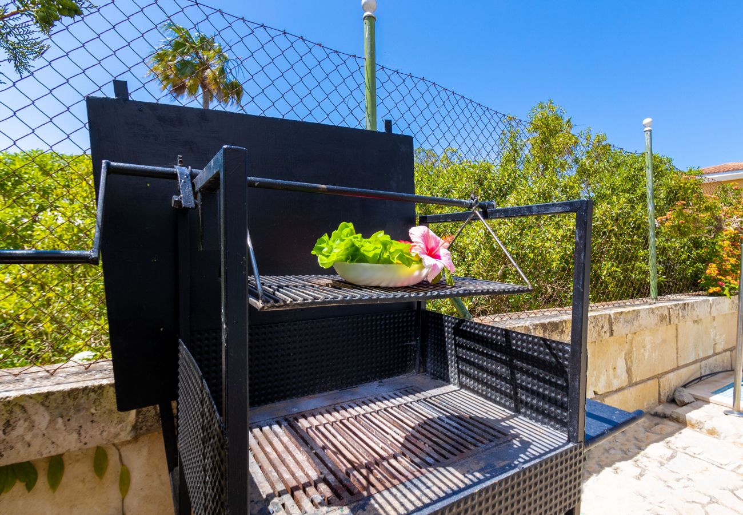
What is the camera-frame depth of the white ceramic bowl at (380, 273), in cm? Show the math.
Edges: (333, 267), (427, 270)
Real size across the view ≈ 26.1 cm
Apparent size = √((427 - 333)² + (270 - 267)²) = 94 px
Focal length ≈ 360 px
Depth = focal length × real size / apparent size = 360 × 26.1 / 94 = 100.0 cm
